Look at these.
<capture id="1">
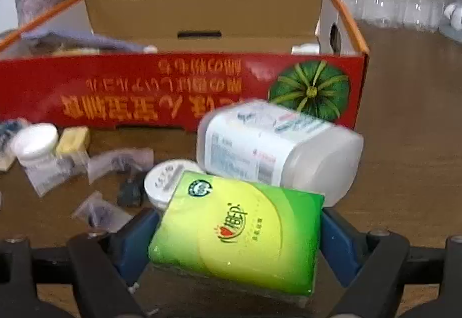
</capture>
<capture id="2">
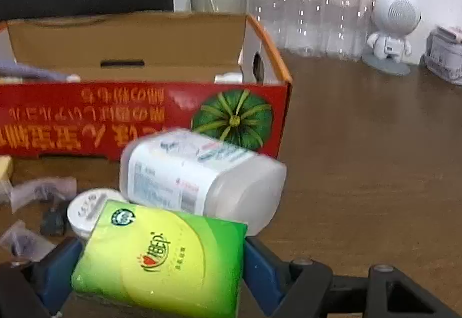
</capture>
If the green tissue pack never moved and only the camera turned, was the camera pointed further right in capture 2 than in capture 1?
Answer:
yes
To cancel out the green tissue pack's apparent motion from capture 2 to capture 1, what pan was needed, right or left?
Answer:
right
